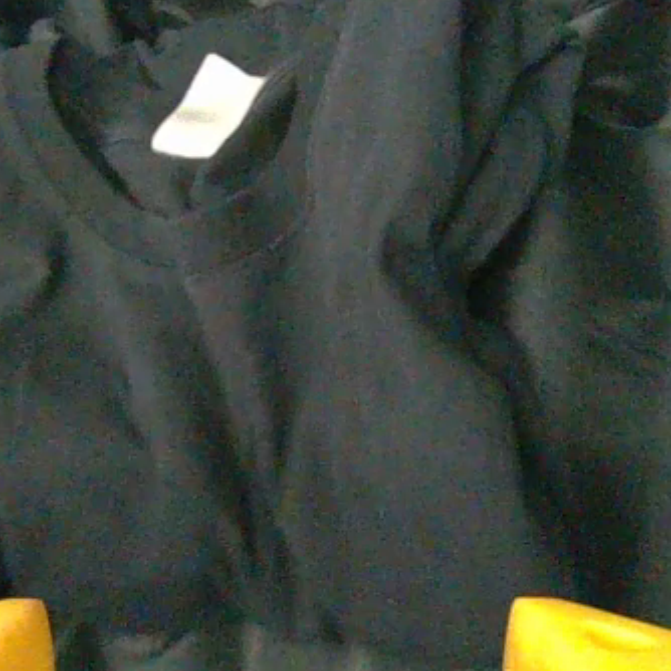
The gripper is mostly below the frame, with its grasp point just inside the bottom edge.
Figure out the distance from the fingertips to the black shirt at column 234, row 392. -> About 0.192 m from the black shirt at column 234, row 392.
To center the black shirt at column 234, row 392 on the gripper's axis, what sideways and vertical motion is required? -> Shift 0.014 m left and 0.068 m down.
